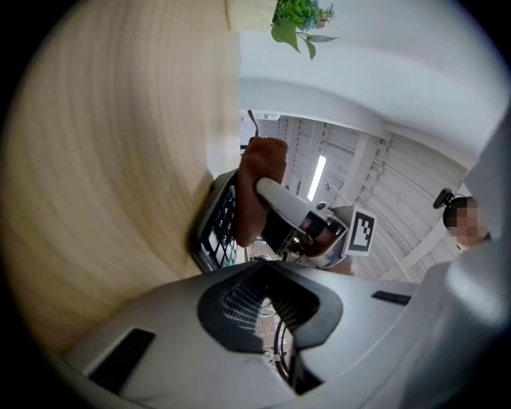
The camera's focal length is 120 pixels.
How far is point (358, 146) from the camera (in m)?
1.621
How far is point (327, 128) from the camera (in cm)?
278.6
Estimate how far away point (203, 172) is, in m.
0.117
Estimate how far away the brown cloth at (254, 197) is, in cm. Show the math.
Actual size ≈ 15.6 cm
Edges: (241, 246), (270, 138)
Size in pixels = √((270 - 241)² + (246 - 138)²) = 112 px
Distance = focal length · actual size / size in pixels = 120 · 15.6 / 112 = 16.7 cm
